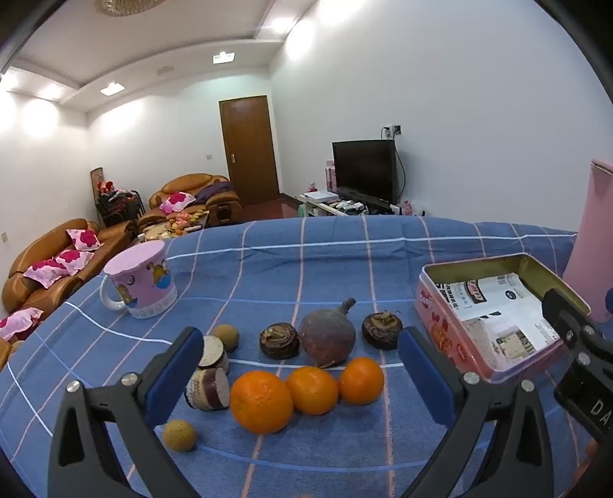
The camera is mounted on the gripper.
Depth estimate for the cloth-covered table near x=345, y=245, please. 12.3 inches
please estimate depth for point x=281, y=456 4.6 inches
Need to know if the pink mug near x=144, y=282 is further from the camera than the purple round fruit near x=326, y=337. Yes
